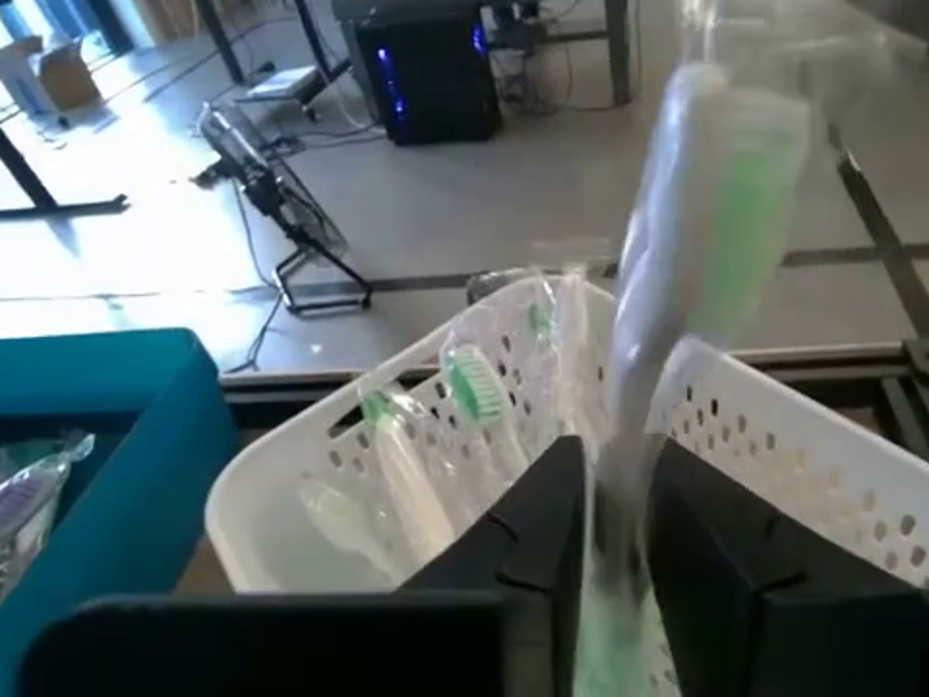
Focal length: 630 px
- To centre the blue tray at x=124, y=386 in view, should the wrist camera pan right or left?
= left
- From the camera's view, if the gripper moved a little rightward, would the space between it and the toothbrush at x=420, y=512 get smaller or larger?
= larger
